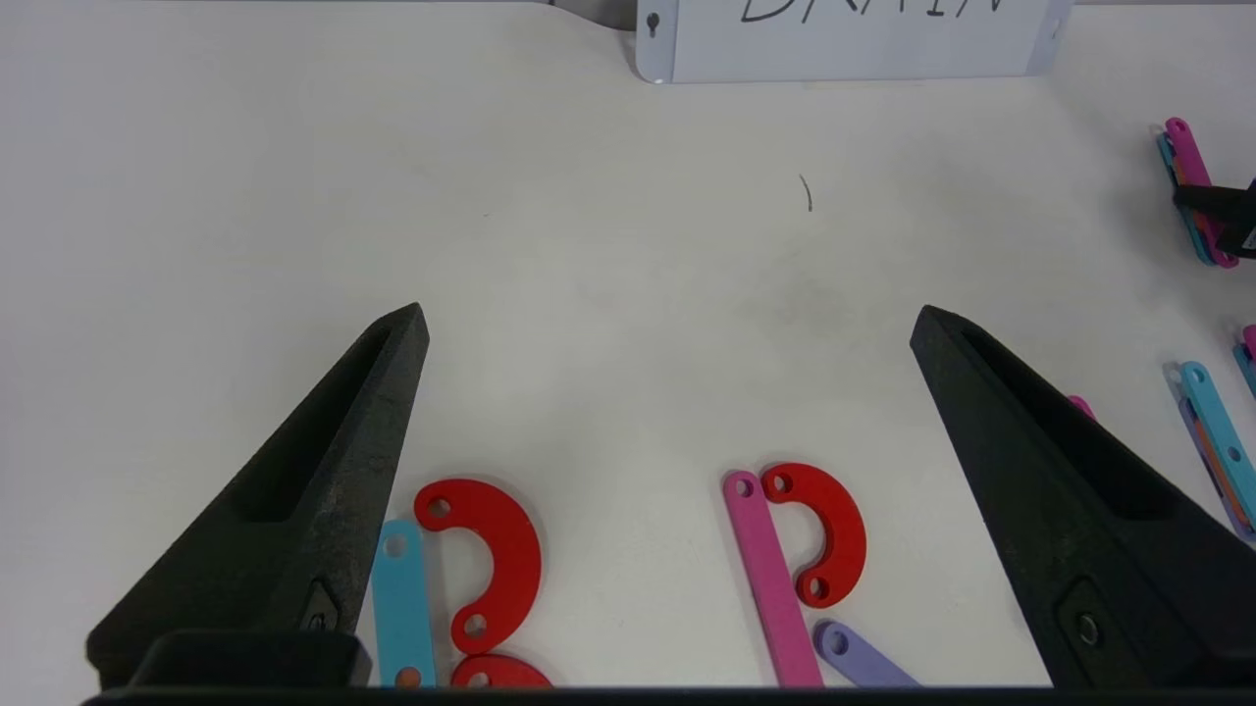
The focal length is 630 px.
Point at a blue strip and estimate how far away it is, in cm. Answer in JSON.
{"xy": [398, 584], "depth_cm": 24.8}
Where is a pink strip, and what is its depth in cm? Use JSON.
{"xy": [796, 663], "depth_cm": 27.8}
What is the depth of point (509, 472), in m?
0.287
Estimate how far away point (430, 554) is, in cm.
26.5
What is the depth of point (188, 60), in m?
0.331
